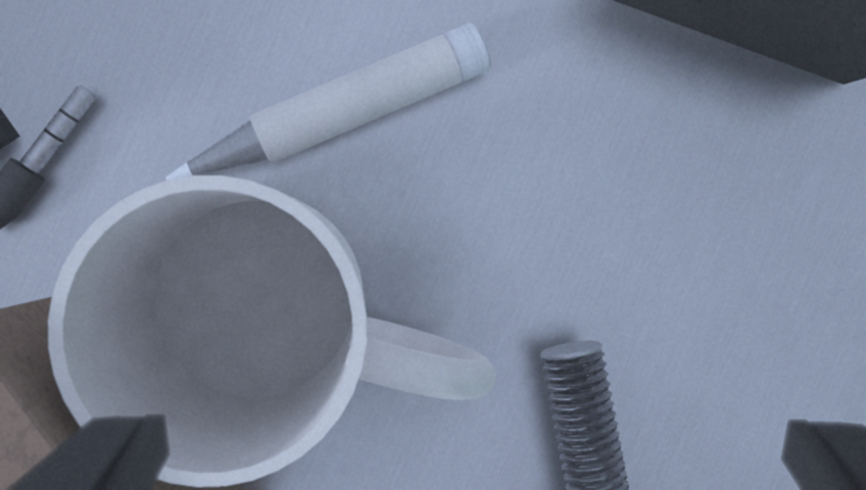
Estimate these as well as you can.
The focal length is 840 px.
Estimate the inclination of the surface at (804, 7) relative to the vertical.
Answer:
0 deg
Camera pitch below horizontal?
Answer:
85 deg
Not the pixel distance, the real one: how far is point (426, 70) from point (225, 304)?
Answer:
10 cm
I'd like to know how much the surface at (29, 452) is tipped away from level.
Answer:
0 deg
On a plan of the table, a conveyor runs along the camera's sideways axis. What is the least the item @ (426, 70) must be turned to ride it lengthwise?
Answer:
24 deg
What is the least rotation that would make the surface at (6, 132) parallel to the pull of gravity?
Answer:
31 deg
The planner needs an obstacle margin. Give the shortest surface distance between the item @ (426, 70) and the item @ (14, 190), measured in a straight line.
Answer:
3 cm
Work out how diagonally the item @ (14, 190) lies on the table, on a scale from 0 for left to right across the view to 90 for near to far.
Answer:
54 deg
